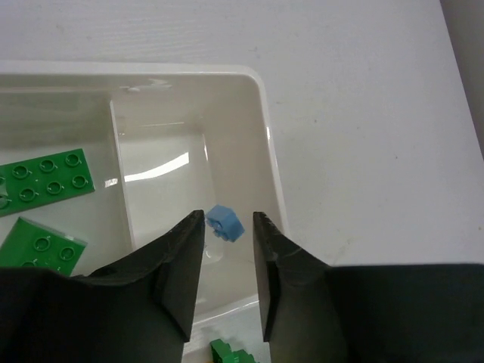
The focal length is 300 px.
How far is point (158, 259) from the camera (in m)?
0.085
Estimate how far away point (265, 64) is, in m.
0.300
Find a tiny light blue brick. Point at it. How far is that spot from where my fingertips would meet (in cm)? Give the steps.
Where the fingertips would meet: pixel (231, 218), depth ≈ 14.9 cm
Tiny light blue brick: pixel (225, 224), depth ≈ 15.8 cm
Ahead = object depth - fingertip depth = 15.8 - 14.9 = 0.9 cm
Right of the fingertips ≈ -0.4 cm
Down from the fingertips ≈ 0.4 cm
Total distance = sqrt(ahead^2 + right^2 + down^2) = sqrt(0.9^2 + (-0.4)^2 + 0.4^2) = 1.1 cm
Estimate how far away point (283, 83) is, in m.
0.306
